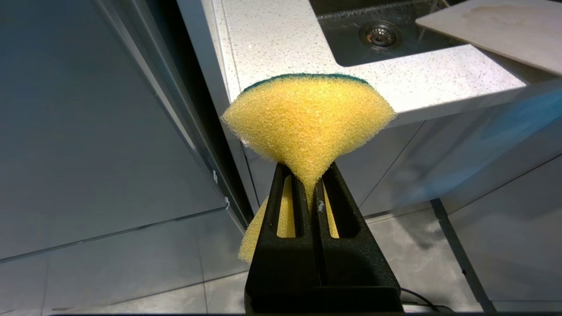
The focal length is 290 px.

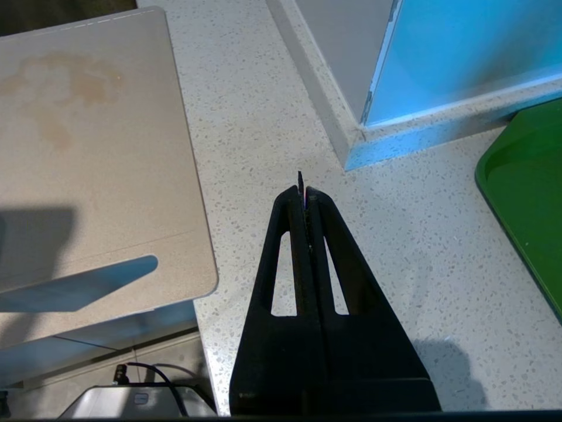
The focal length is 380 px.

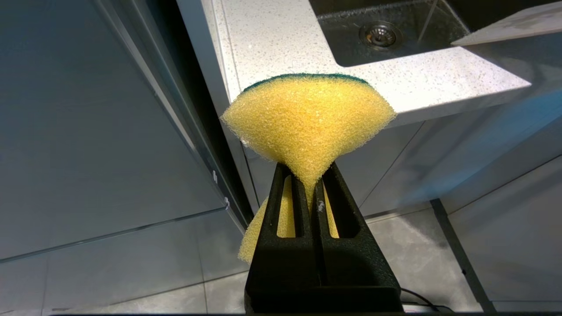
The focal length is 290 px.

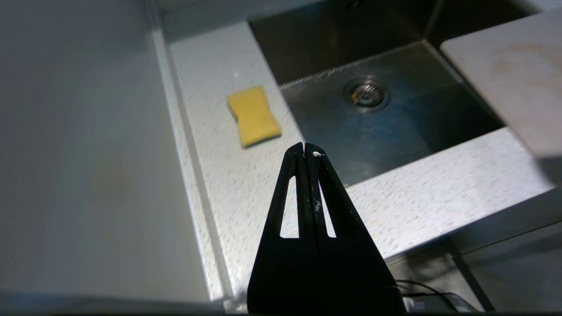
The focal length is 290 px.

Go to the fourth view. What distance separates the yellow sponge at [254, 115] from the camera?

443 mm.

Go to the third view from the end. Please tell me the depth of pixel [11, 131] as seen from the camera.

398 mm.

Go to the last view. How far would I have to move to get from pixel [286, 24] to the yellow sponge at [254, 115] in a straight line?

303 mm.

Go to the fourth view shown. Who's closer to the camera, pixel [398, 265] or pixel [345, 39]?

Pixel [345, 39].

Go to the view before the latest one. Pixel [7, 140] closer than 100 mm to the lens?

No.

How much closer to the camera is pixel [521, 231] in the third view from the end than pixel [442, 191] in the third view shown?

673 mm.

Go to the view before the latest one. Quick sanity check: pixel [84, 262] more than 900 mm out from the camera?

No.

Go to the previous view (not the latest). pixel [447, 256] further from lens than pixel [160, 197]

Yes.

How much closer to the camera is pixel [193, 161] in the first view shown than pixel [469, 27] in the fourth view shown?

379 mm.

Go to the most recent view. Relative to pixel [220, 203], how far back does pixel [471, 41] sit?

106 mm.

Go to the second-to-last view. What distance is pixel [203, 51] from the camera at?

242 mm.

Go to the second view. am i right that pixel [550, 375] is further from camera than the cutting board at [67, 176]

No.

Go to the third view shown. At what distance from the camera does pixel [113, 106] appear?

179 mm.

